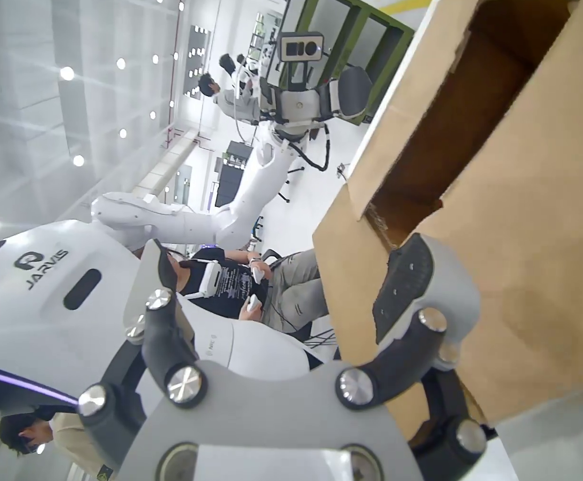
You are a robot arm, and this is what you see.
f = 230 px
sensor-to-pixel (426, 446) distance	60 mm.
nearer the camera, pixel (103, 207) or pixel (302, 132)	Pixel (302, 132).
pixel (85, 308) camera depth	301 mm.
